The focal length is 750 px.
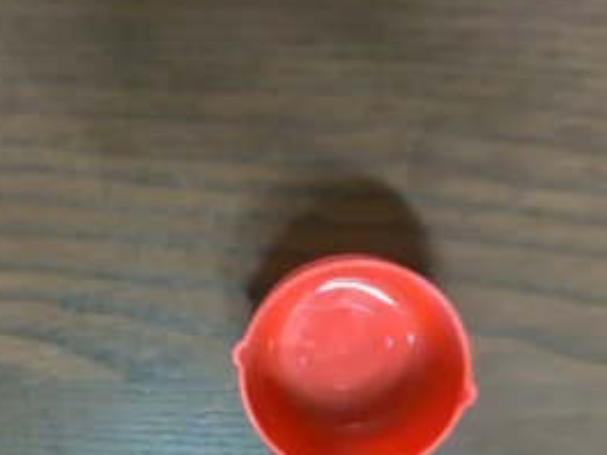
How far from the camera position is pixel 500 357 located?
24.4 centimetres

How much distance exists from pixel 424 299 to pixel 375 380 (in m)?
0.035

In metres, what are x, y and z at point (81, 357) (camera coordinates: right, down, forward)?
(-0.073, 0.042, 0.235)

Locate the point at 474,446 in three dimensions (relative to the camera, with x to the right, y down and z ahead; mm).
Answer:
(54, 71, 243)

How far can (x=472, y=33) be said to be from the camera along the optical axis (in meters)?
0.245

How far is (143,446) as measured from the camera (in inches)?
9.31

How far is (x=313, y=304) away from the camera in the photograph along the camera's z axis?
22.4 centimetres

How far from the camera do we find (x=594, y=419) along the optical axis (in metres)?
0.245

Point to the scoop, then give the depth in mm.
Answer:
(355, 364), 232 mm

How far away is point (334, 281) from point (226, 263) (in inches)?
1.56

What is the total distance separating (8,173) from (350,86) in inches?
4.46

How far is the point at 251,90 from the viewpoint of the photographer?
0.241m

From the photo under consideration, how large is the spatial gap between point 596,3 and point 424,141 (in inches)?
2.63

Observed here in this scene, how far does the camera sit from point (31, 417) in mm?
234

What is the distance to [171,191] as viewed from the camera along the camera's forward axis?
239mm
